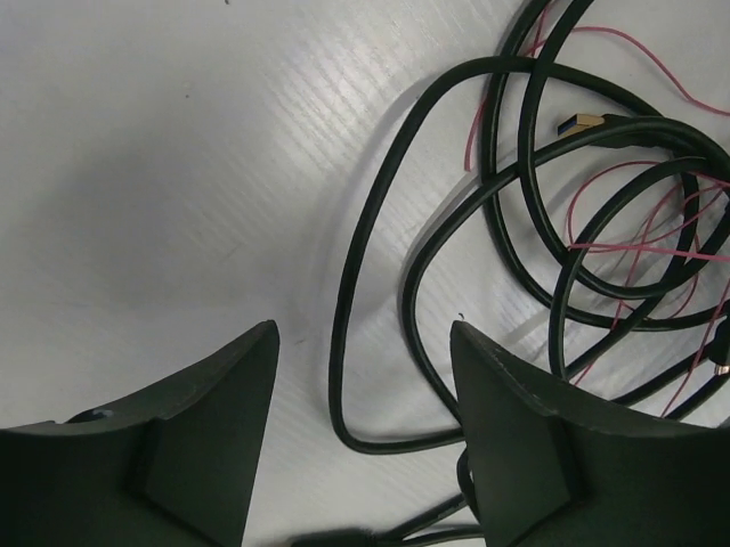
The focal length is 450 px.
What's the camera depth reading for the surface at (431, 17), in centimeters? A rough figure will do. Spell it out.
Fourteen centimetres.
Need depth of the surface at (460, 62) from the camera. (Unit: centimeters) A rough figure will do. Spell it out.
Fifteen centimetres.
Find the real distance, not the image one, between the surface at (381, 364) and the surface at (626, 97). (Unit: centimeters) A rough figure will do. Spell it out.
Fourteen centimetres.
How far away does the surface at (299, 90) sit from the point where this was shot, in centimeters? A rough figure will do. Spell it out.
Fourteen centimetres.
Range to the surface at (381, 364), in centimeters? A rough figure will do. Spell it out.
Eighteen centimetres.
